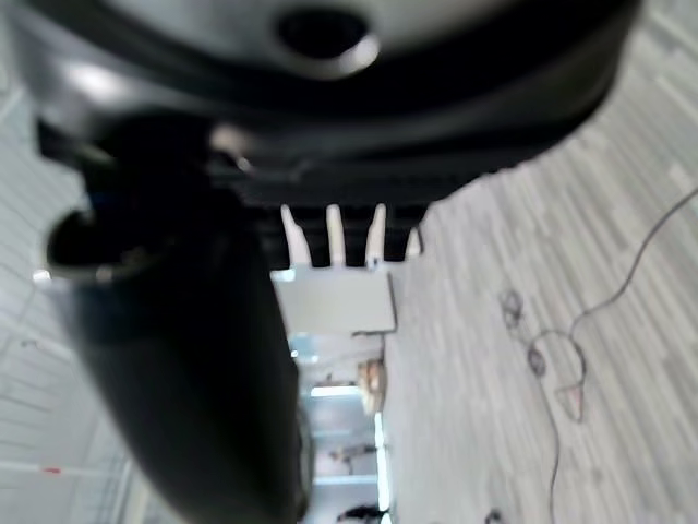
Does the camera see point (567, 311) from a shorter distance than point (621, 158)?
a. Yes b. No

b

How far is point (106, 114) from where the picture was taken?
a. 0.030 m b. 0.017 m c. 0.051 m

c

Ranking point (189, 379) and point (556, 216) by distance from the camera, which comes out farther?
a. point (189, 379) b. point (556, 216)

b

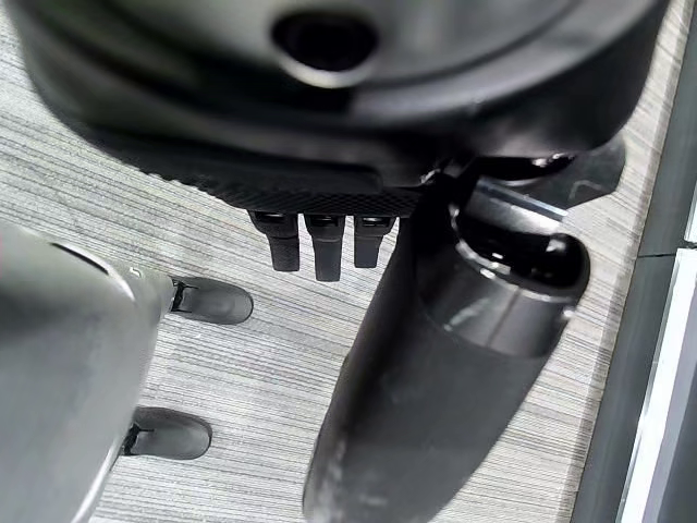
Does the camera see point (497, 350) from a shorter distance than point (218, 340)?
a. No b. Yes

b

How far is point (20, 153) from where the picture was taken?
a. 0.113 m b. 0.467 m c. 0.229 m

b

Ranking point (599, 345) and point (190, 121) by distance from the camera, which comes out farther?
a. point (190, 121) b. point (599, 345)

b

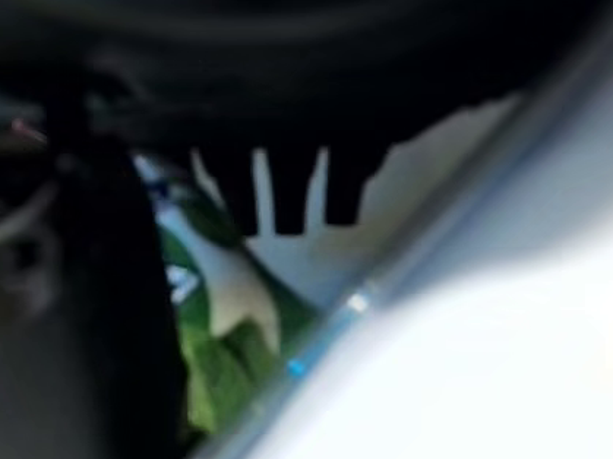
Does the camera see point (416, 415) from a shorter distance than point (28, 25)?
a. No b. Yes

a

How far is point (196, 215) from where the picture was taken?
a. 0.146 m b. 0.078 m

b

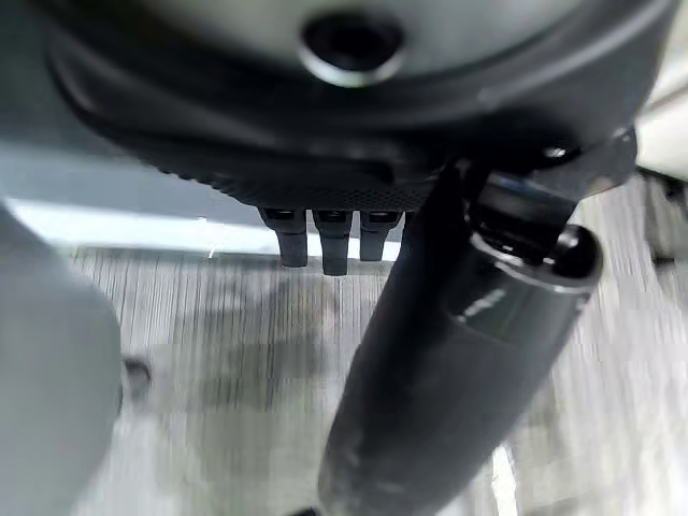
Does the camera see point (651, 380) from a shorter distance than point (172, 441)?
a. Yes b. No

b

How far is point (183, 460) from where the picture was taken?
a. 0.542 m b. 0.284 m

a

